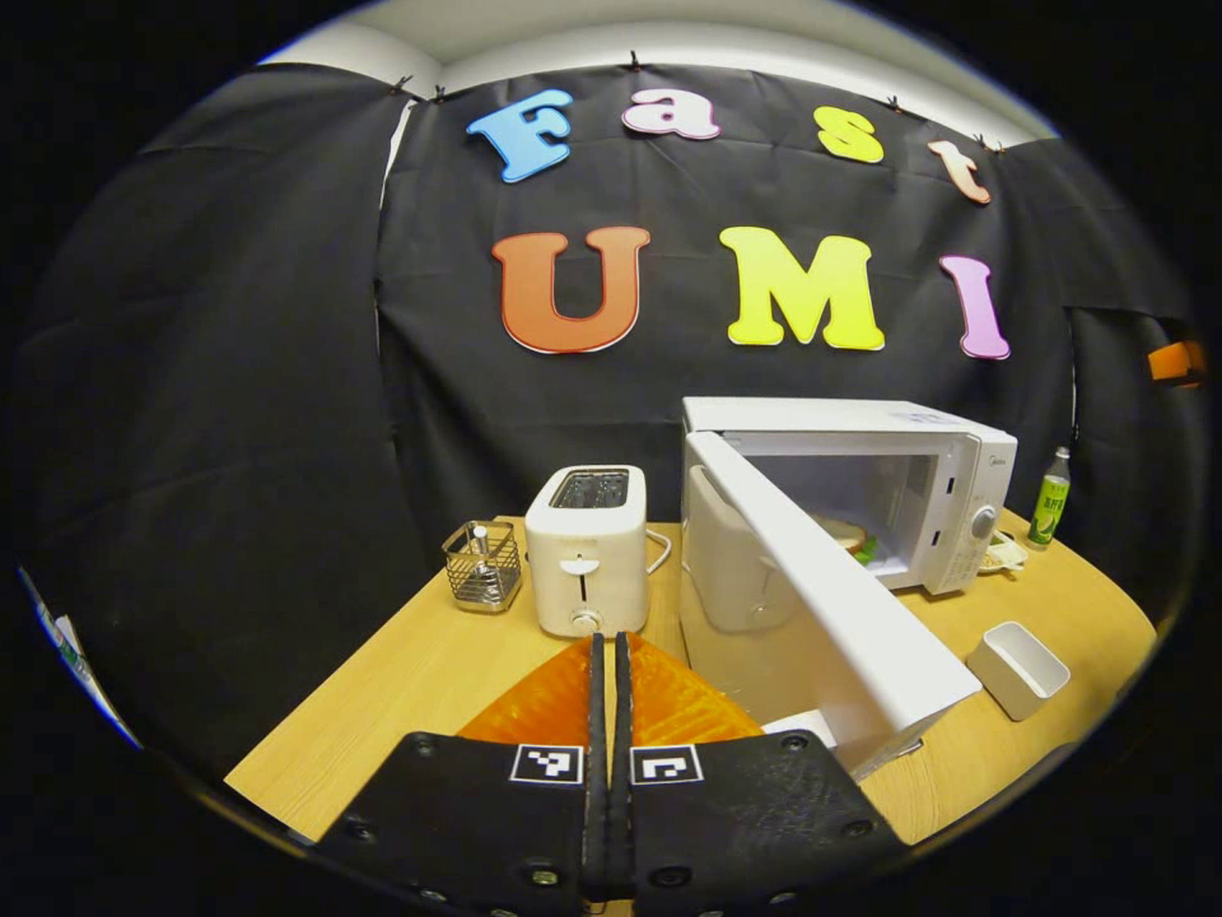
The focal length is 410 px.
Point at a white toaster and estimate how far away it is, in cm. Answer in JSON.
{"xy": [587, 513], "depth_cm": 39.3}
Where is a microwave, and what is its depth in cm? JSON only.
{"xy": [842, 492], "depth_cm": 57.0}
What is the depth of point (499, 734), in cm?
7.6
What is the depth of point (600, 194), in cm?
68.0
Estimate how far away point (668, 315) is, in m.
0.748
